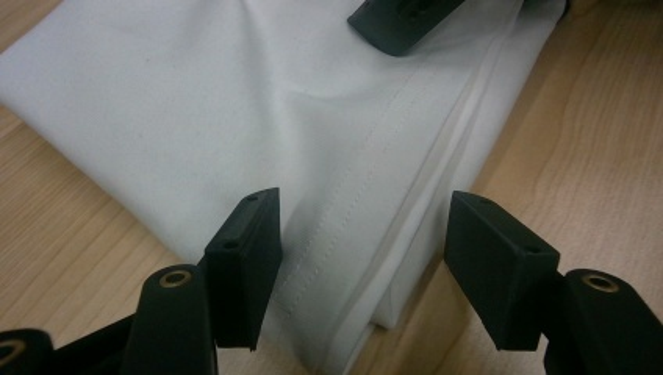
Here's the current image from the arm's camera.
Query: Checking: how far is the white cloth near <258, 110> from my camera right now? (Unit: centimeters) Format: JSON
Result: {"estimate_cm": 11.5}
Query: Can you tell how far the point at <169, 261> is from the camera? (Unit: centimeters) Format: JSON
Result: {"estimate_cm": 10.5}
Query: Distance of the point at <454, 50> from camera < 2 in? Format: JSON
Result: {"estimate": false}
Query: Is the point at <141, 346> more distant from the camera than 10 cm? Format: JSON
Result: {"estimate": false}
